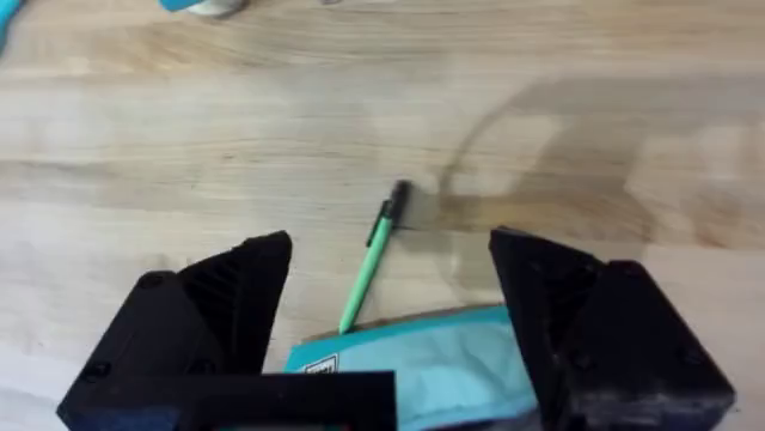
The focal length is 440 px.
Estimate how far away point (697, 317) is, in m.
0.309
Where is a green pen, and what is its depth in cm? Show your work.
Position in the image: (391, 208)
Edge pixels: (339, 332), (404, 181)
Size in pixels = sqrt((404 - 339)^2 + (332 - 181)^2) = 164 px
Physical size ≈ 14.3 cm
Distance from the camera = focal length * physical size / size in pixels = 440 * 14.3 / 164 = 38.4 cm
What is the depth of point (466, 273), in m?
0.354
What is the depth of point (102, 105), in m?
0.450
